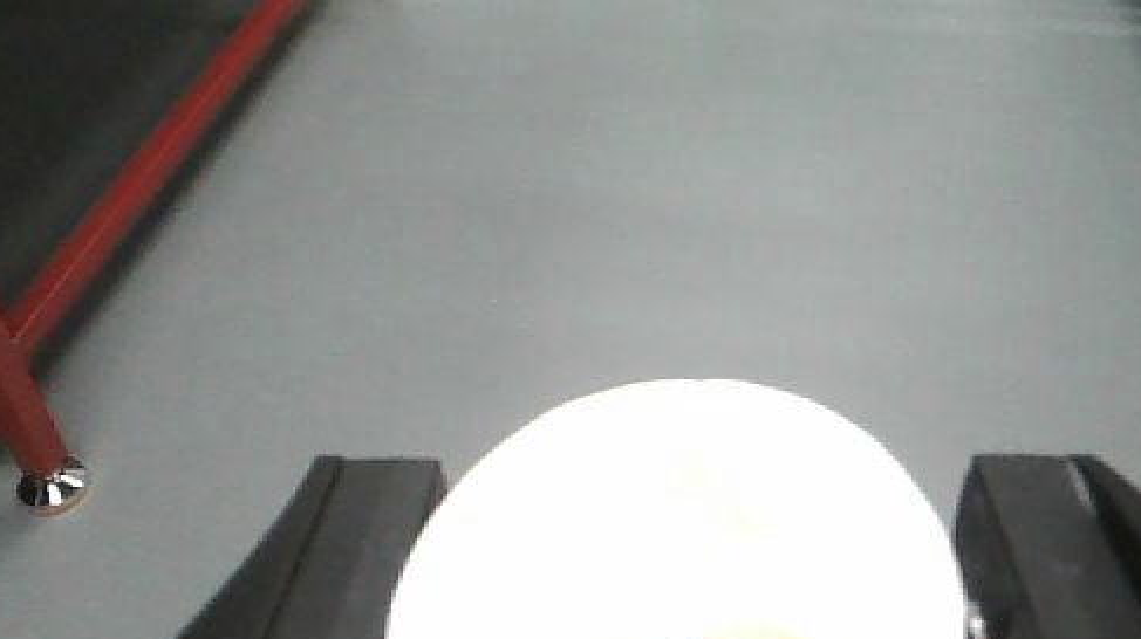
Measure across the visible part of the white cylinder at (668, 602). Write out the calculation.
True size ≈ 5.2 cm
Edge pixels: (392, 602), (961, 602)
Size in pixels = 961 − 392 = 569 px
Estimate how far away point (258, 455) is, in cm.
149.3
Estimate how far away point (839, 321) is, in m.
1.71
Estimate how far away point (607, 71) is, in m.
2.19
